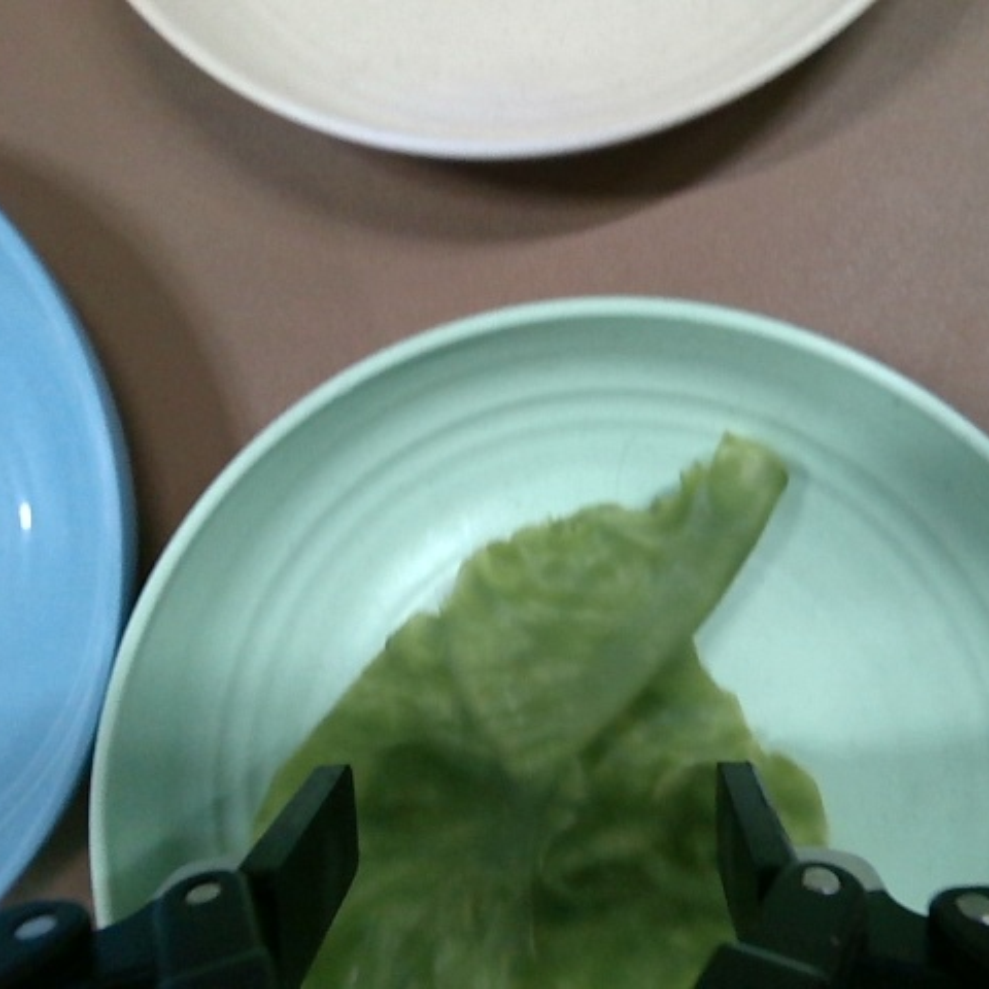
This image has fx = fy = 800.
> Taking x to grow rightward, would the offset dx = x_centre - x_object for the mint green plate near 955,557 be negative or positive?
negative
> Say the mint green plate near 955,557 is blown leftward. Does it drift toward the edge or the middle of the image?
the middle
